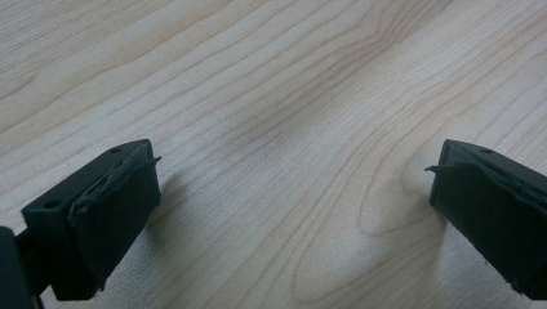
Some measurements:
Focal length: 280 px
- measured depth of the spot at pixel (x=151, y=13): 128 millimetres
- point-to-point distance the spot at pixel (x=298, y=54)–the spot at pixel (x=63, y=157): 100 millimetres
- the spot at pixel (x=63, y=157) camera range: 101 millimetres
